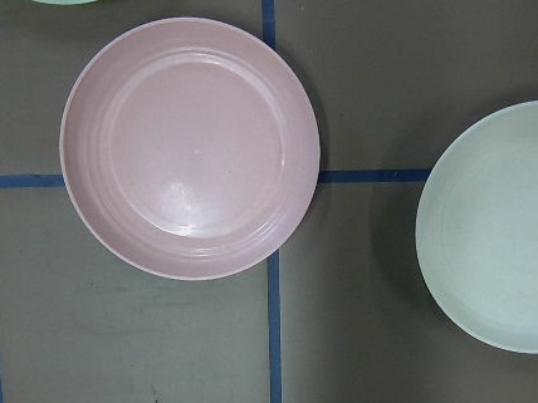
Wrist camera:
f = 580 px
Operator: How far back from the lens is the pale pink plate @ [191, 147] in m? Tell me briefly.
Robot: Seen from the camera, the pale pink plate @ [191, 147] lies at a depth of 0.473 m.
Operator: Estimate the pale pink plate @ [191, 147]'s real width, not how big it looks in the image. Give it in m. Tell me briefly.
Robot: The real width of the pale pink plate @ [191, 147] is roughly 0.201 m.
